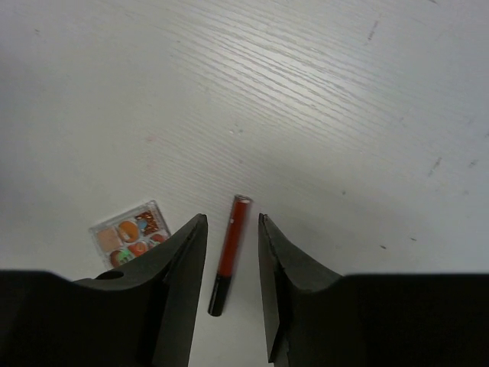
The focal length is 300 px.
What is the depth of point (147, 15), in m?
0.226
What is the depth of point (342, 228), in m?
0.229
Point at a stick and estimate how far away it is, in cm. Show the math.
Pixel: (229, 254)
Edge pixels: (213, 316), (243, 197)
Size in the image = √((243 - 213)² + (316 - 197)²) = 123 px
Real size ≈ 10.5 cm
Depth = focal length × real size / size in the image = 300 × 10.5 / 123 = 25.6 cm
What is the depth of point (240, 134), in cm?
23.0
